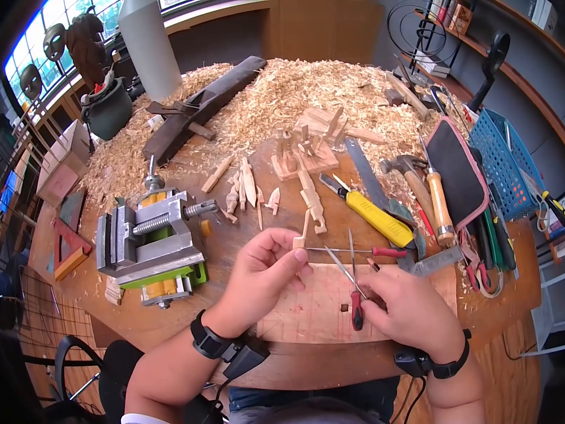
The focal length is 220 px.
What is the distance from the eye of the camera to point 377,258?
310 millimetres

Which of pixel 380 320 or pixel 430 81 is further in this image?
pixel 430 81

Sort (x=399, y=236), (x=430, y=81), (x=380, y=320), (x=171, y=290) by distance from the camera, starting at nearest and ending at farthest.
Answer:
(x=380, y=320) < (x=171, y=290) < (x=399, y=236) < (x=430, y=81)

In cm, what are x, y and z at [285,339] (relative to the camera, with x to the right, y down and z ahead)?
(0.0, 17.2, 25.9)

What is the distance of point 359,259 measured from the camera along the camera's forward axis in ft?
1.009

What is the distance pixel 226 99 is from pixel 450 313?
1.952 feet

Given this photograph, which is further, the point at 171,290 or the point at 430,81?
the point at 430,81

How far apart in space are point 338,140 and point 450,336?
38.8 centimetres

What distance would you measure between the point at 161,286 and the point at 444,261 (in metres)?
0.435

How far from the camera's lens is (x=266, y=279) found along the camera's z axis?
21.8 cm

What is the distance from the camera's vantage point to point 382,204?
1.102 feet

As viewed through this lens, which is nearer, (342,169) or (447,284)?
(447,284)

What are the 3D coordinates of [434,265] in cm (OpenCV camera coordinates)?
(23.9, 8.6, 27.6)

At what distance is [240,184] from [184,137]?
192 millimetres

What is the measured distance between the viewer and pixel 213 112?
18.30 inches

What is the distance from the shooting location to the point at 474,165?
0.229m

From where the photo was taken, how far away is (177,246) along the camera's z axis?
226 mm

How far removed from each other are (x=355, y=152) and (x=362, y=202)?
0.120 metres

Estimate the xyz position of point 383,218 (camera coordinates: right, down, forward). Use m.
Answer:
(0.157, 0.009, 0.312)

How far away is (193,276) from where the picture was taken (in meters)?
0.303

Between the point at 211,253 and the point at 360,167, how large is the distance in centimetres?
30.0

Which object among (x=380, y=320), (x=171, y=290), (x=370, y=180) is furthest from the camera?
(x=370, y=180)

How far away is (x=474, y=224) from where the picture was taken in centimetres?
30.4
